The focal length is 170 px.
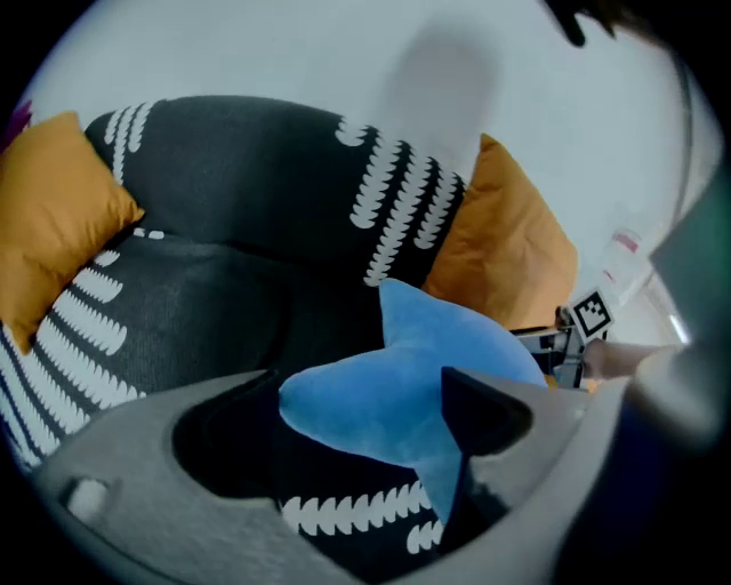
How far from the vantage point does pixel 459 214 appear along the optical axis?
27.6 centimetres

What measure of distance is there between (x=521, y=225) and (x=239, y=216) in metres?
0.486

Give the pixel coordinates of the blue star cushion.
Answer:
(377, 400)

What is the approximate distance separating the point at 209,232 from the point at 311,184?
0.219 meters

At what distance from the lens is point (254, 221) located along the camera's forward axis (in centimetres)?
26.4

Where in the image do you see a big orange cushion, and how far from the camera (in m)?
(503,247), 0.235 m

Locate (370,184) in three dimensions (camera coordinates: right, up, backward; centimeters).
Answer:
(0.8, 18.1, -26.9)

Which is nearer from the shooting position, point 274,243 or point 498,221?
point 498,221

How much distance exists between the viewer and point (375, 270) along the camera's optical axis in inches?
13.81

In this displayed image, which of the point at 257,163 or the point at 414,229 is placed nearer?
the point at 257,163

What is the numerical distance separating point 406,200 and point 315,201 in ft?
0.527

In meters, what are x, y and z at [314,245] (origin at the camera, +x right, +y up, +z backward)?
(-0.094, 0.083, -0.306)

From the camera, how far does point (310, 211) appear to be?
0.275 m

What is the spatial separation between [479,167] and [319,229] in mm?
305

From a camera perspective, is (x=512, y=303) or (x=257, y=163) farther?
(x=512, y=303)

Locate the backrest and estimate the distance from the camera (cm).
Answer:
[264,160], 21.7 cm

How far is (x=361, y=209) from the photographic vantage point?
29.0 centimetres

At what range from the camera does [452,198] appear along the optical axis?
11.89 inches

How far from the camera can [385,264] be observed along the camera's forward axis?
0.349 metres

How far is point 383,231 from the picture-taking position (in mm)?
315
